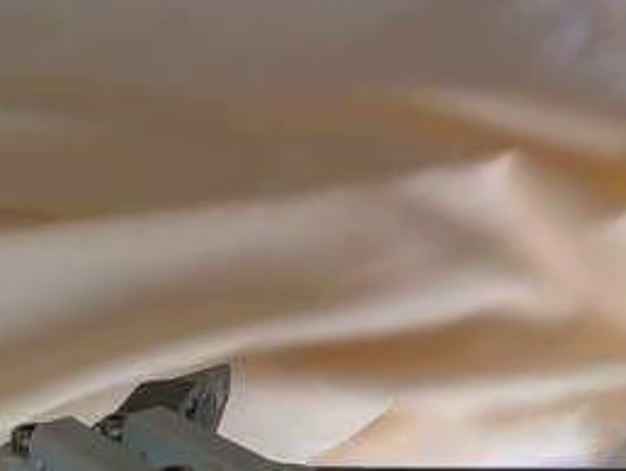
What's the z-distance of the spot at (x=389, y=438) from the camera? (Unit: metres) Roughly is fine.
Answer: 0.27
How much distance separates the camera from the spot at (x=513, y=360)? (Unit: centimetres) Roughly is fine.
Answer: 27
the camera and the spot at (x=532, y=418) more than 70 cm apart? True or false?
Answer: false
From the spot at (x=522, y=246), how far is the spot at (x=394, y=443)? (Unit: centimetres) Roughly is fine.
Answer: 7
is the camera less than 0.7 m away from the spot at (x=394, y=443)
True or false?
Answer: true
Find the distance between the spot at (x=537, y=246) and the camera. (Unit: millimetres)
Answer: 286
